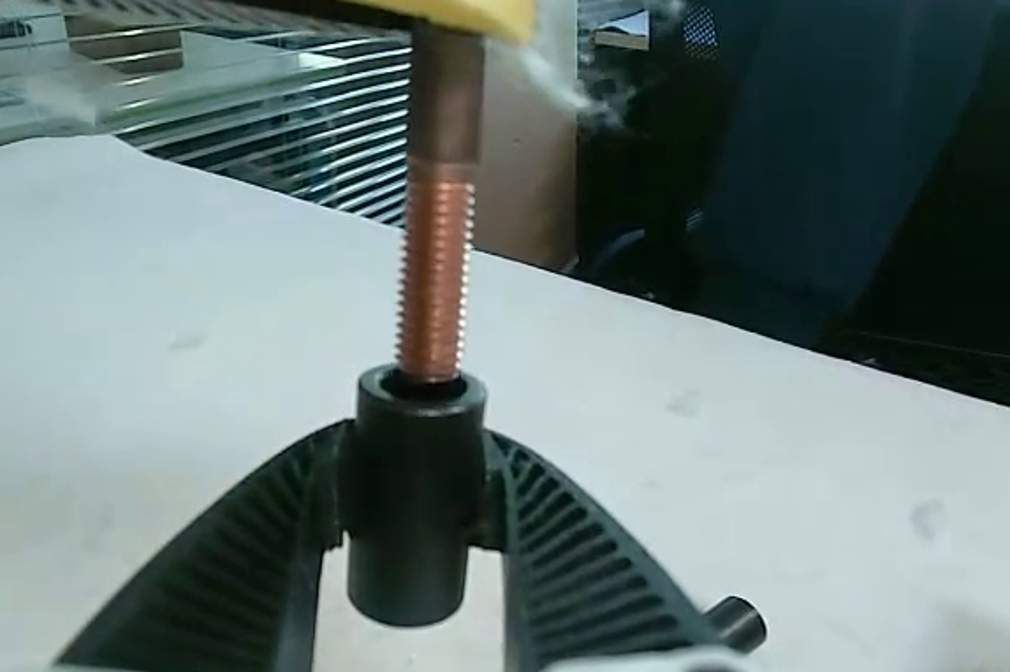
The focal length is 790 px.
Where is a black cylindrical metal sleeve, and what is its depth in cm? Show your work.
Position in the image: (414, 460)
Endpoints: (394, 625), (421, 387)
Apparent size = √((421 - 394)² + (625 - 387)²) = 240 px
True size ≈ 3.9 cm
Distance = focal length × true size / apparent size = 790 × 3.9 / 240 = 12.8 cm
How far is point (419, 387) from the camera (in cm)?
12.4
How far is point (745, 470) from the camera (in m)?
0.37
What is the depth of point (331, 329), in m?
0.48
